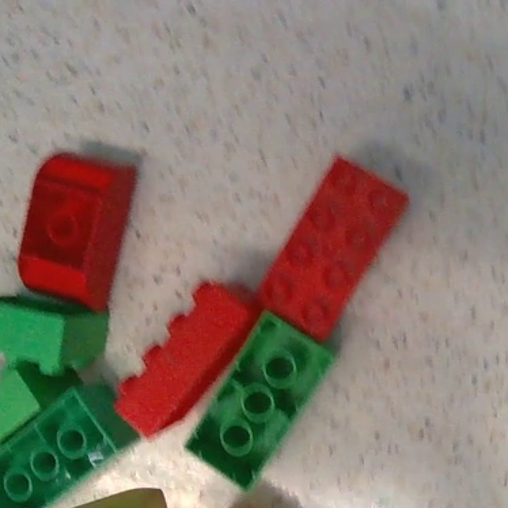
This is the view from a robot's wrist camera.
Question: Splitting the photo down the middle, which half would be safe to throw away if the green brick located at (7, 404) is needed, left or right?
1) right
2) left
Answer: 1

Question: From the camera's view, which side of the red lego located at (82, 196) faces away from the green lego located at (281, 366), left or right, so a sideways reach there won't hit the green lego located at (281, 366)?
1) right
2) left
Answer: 2

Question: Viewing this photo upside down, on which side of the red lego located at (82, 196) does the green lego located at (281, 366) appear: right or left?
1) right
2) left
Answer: 2

